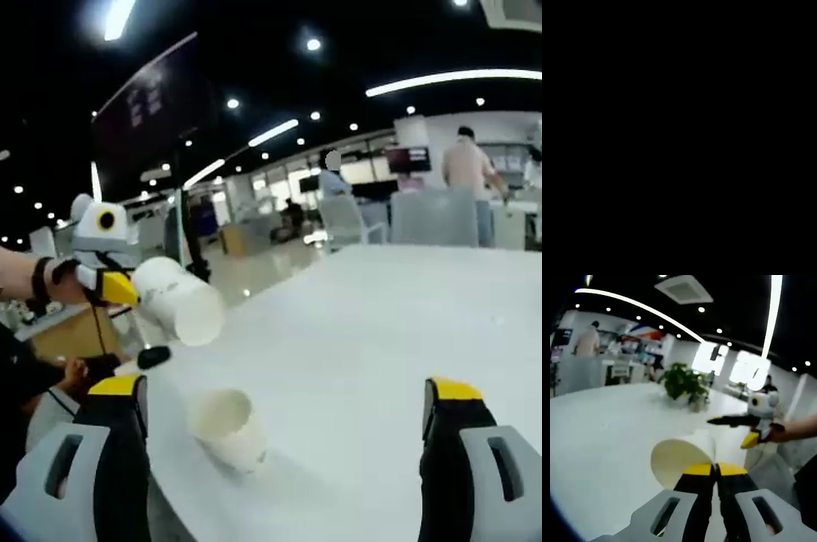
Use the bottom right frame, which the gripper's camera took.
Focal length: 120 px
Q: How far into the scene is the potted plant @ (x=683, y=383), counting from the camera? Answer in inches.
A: 31
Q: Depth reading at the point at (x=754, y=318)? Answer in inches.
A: 79
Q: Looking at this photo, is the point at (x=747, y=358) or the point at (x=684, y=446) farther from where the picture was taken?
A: point at (x=747, y=358)
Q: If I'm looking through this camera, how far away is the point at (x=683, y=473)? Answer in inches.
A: 3
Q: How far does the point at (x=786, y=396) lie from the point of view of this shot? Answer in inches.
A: 147
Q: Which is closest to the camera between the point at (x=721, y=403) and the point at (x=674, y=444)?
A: point at (x=674, y=444)
